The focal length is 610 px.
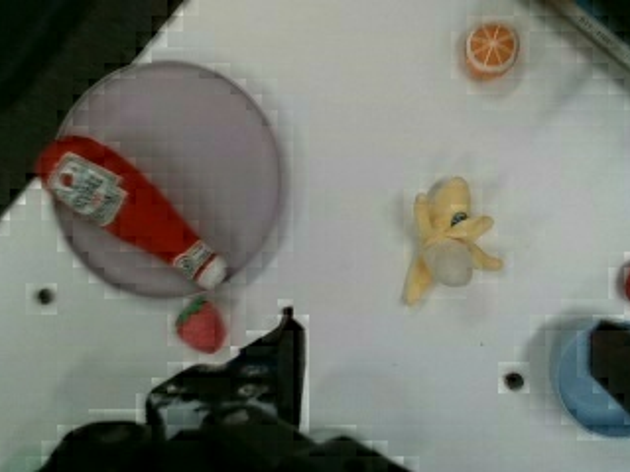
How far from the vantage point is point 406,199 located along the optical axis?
0.572 m

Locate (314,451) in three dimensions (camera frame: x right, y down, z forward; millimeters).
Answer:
(0, 30, 86)

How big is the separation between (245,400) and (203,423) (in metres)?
0.011

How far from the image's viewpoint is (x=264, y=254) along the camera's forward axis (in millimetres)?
569

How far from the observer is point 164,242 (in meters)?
0.529

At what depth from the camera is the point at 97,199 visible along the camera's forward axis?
0.508 meters

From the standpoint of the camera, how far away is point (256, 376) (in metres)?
0.123

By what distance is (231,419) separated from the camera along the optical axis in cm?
10.1

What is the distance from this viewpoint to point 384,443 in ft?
1.848

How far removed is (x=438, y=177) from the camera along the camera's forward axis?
57.2 cm

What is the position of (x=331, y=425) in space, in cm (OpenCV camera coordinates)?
(1.6, 17.6, 56.5)

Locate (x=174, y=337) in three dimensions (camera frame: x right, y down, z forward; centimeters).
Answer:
(-13.9, 10.0, 60.3)

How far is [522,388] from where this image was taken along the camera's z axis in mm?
565
